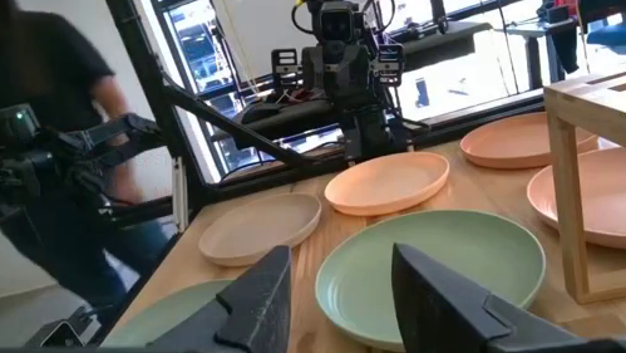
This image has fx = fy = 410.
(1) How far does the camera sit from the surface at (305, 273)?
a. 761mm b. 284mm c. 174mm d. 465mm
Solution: d
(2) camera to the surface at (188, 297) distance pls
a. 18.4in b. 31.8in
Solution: a
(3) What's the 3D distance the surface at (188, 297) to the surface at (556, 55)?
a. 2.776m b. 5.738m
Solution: a
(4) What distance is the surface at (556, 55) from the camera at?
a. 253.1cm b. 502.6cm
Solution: a
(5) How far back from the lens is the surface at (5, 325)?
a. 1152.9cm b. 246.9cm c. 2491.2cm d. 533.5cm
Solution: b
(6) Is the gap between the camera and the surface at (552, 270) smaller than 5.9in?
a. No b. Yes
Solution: a
